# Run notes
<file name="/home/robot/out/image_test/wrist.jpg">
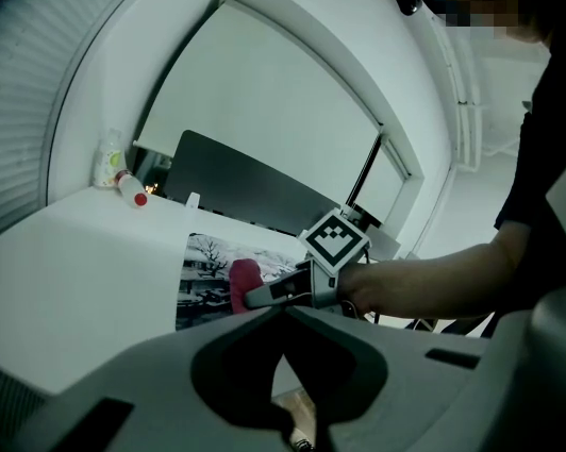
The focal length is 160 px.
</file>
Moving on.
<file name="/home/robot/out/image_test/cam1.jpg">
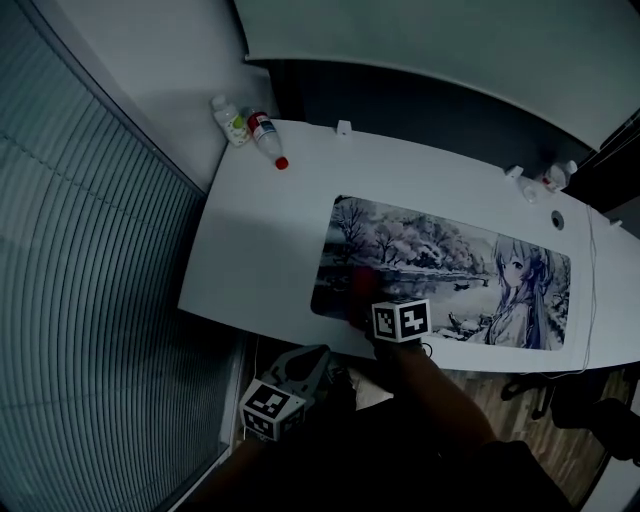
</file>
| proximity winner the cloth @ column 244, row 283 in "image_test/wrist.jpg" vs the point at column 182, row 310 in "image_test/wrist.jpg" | the point at column 182, row 310 in "image_test/wrist.jpg" |
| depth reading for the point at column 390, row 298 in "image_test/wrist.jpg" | 150 millimeters |
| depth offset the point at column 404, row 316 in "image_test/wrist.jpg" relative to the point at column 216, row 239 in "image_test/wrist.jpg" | -269 millimeters |
